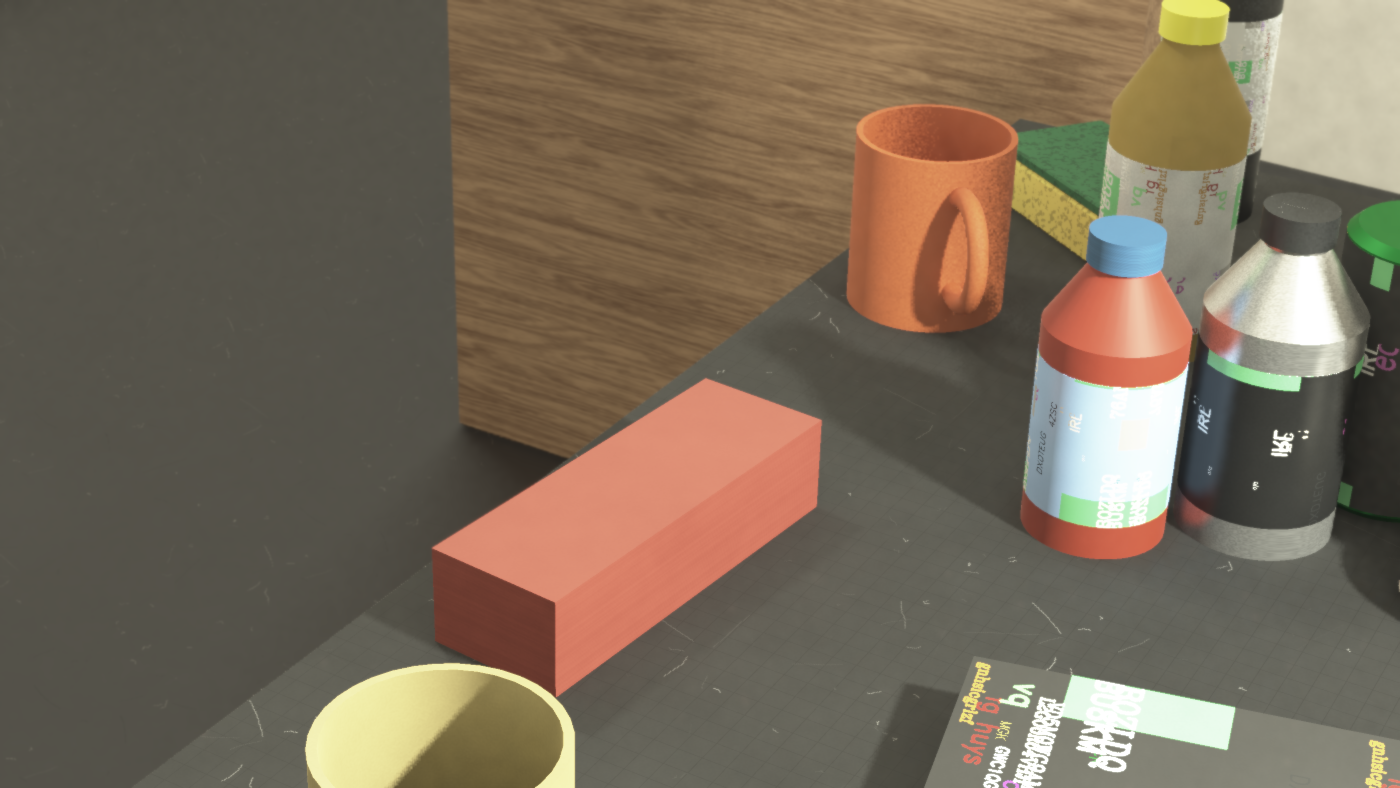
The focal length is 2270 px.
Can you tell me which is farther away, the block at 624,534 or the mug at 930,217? the mug
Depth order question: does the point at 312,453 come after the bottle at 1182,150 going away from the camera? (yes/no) yes
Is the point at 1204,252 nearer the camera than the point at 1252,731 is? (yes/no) no
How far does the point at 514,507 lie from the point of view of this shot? 86.5 centimeters
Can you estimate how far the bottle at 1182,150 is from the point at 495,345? 158.5 centimeters
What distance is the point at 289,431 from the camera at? 260.0 centimeters
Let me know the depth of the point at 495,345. 254.4 centimeters
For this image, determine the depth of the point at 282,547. 238.1 centimeters
